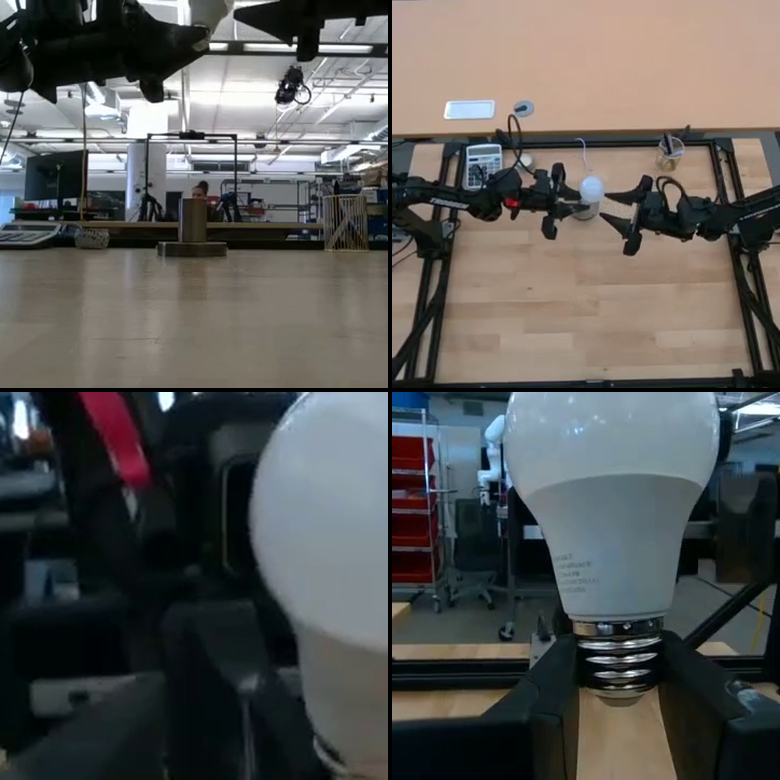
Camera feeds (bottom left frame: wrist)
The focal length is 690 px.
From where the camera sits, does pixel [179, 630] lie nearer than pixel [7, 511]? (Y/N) Y.
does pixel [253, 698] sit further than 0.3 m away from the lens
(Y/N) N.
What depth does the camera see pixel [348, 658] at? 0.119 m.
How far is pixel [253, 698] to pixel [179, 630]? 0.043 m.
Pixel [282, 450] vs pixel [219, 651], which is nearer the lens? Pixel [282, 450].
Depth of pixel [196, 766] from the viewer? 0.215 m.
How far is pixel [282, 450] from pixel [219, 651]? 0.094 m.
